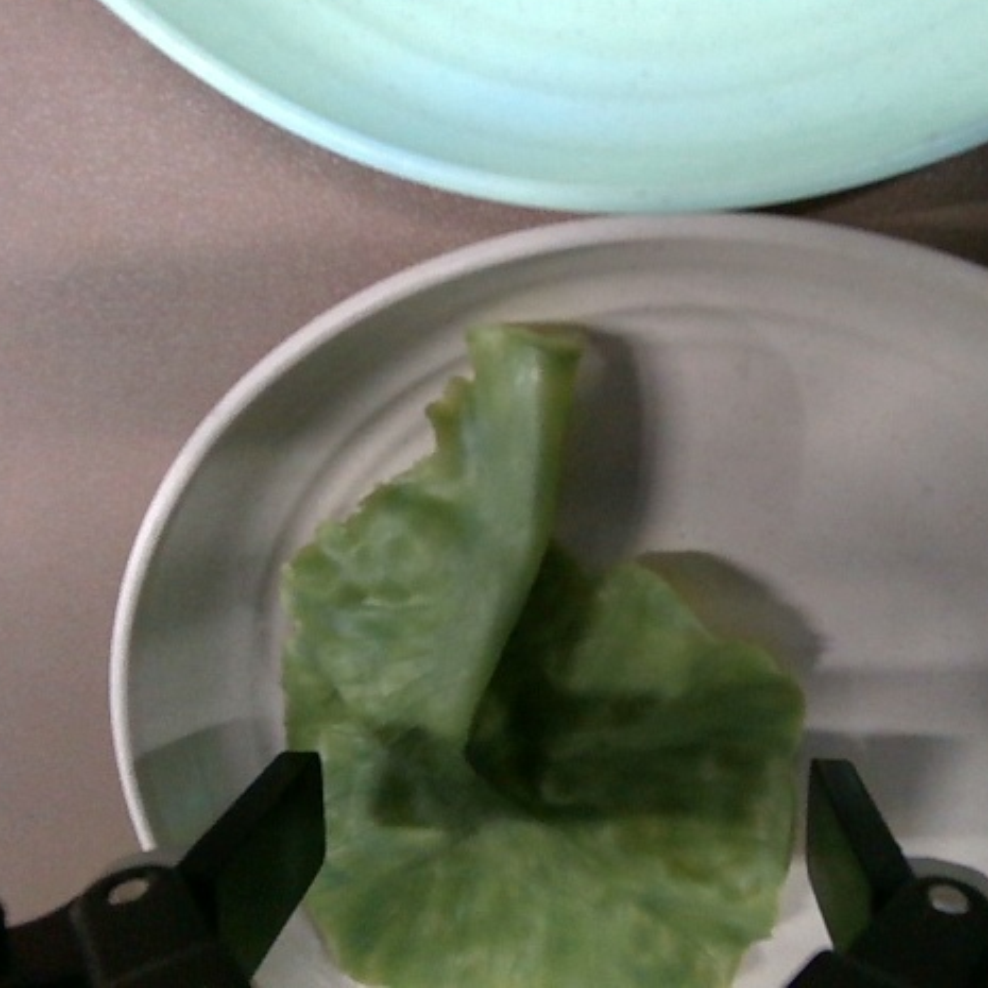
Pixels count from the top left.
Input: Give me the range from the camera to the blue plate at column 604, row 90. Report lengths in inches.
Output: ~4 inches
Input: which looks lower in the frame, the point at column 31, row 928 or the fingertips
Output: the point at column 31, row 928
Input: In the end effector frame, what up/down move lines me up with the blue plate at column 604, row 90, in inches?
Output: up by 5 inches
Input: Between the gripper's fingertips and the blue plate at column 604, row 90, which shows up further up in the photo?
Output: the blue plate at column 604, row 90
